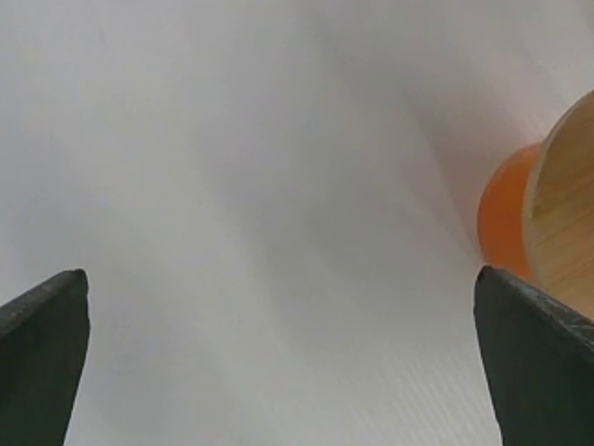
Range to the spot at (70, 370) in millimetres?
Approx. 138 millimetres.
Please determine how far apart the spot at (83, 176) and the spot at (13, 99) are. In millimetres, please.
Approx. 58 millimetres.
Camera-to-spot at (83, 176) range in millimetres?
Approx. 388 millimetres.
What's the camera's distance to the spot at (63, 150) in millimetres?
Approx. 389 millimetres.
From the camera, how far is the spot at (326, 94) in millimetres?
Approx. 389 millimetres.
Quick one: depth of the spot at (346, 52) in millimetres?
Approx. 390 millimetres.
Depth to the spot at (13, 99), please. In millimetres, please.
Approx. 390 millimetres.
